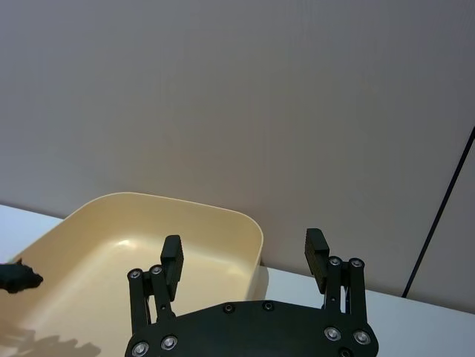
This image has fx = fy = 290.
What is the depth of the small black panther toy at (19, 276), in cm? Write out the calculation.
Real size: about 2.1 cm
Endpoints: (16, 262), (23, 289)
Size in the image = sqrt((23 - 16)^2 + (289 - 262)^2) = 28 px
Depth = focal length * real size / size in the image = 290 * 2.1 / 28 = 21.8 cm
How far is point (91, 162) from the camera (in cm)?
40.7
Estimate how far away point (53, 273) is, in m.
0.34
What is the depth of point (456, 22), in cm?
20.8
